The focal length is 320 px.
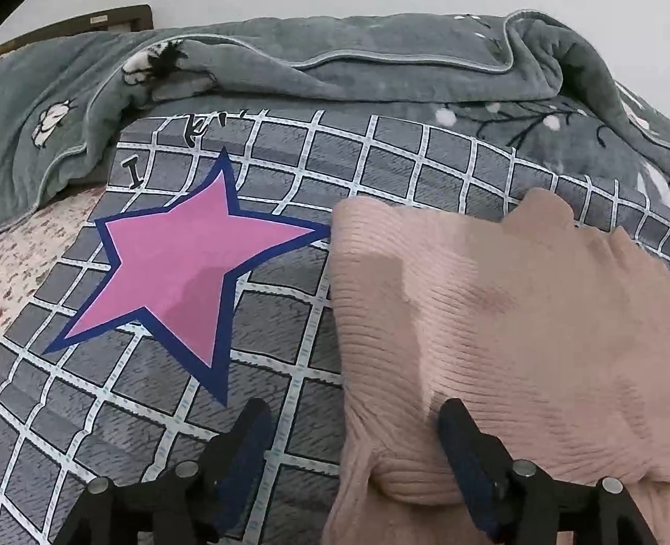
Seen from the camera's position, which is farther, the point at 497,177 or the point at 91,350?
the point at 497,177

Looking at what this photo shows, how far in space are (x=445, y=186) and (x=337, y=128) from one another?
9.6 centimetres

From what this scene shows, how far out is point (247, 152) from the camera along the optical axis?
0.762 feet

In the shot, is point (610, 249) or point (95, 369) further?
point (610, 249)

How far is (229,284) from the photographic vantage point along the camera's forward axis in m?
0.163

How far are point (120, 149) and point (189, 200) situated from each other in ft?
0.331

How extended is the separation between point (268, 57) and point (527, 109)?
0.249 metres

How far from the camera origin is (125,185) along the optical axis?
23.3cm

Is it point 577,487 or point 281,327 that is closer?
point 577,487

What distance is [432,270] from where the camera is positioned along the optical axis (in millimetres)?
157

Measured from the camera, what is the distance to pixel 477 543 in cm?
6.5

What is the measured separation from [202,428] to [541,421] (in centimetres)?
13.6

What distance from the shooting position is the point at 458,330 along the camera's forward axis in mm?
132

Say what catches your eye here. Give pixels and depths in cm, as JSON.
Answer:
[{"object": "fuzzy grey-green quilt", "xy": [360, 78], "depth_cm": 25.8}]

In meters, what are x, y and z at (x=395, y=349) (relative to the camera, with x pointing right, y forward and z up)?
(0.023, 0.121, -0.030)

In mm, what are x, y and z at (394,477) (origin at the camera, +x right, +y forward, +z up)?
(18, 85, -63)

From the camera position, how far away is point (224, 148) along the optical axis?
23.1 centimetres

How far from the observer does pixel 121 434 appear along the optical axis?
0.319 ft
